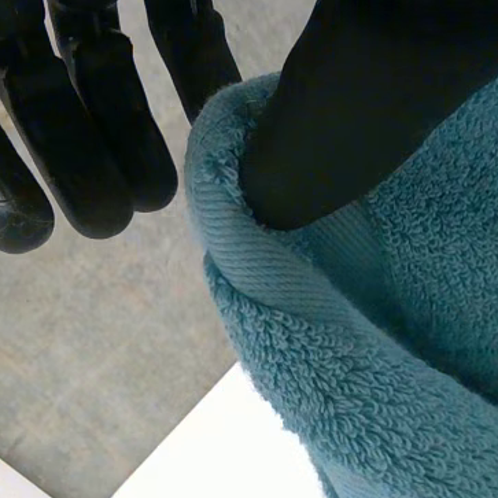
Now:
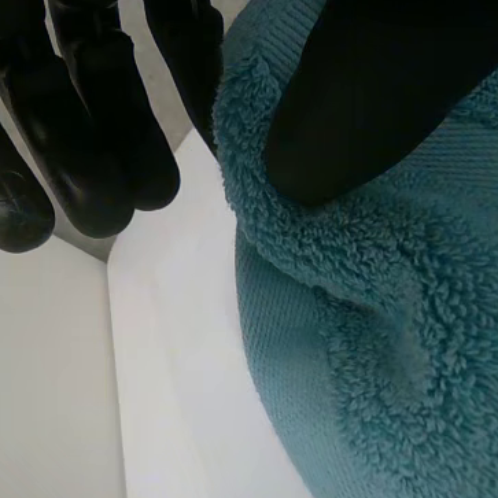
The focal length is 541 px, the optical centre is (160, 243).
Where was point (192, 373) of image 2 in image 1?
out of view
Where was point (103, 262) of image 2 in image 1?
out of view
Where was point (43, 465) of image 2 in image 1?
out of view
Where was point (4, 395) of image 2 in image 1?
out of view
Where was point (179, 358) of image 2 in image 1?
out of view
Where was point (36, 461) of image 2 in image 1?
out of view
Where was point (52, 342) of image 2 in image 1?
out of view
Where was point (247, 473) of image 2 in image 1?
out of view
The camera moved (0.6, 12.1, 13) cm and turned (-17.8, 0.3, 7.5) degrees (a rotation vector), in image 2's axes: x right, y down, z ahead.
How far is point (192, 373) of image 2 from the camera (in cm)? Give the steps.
Match in image 1: out of view, so can't triangulate
Depth by eye ≈ 33.9 cm
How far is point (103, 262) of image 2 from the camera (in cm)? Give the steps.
Match in image 1: out of view, so can't triangulate
Depth by eye ≈ 61.5 cm
